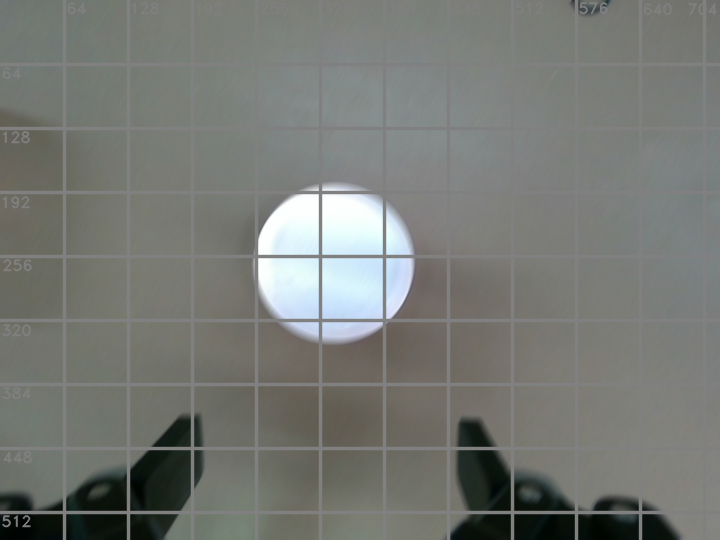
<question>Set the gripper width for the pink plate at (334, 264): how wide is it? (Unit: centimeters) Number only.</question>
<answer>18.7</answer>
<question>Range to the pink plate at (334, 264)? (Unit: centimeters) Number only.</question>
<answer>52.3</answer>
